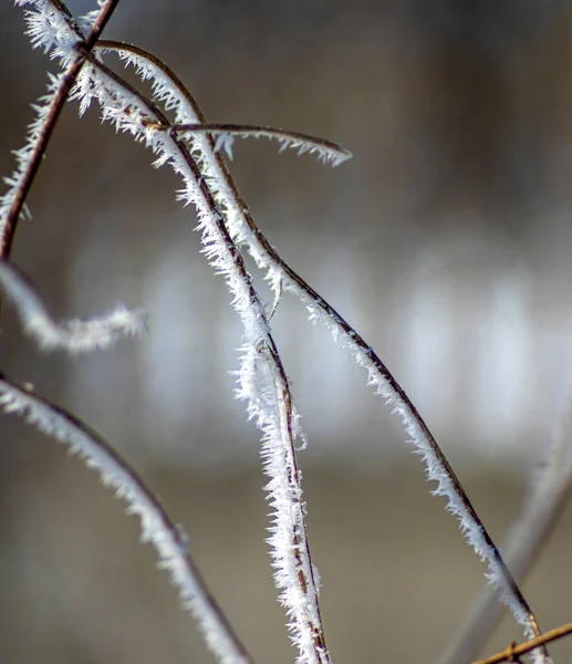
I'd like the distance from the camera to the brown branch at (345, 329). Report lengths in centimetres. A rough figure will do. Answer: 21
